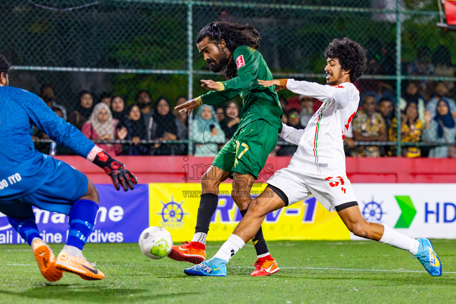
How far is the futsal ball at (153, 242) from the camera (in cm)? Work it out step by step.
Endpoints: (138, 243), (173, 243)
Actual span ≈ 28.0 cm
Apparent span = 173 - 138 = 35 px
Focal length ≈ 1020 px
Distance from the camera = focal length × actual span / apparent span = 1020 × 28.0 / 35 = 816.0 cm
